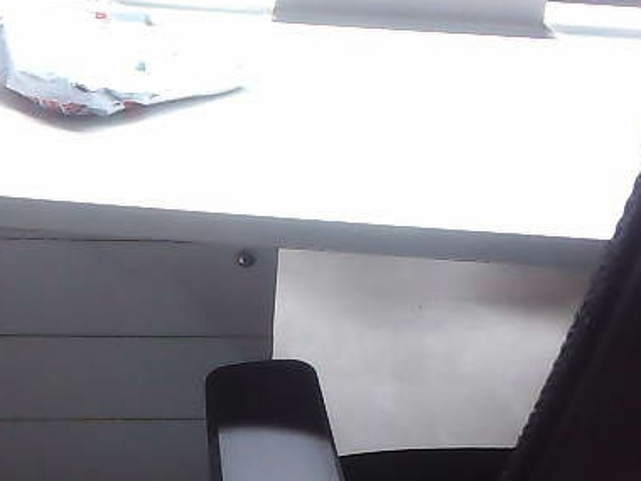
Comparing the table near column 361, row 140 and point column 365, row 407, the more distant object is point column 365, row 407.
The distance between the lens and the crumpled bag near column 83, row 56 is 703 mm.
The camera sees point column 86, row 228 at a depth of 537 mm.
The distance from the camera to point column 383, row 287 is 1908 mm.
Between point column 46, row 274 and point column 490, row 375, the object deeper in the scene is point column 490, row 375.
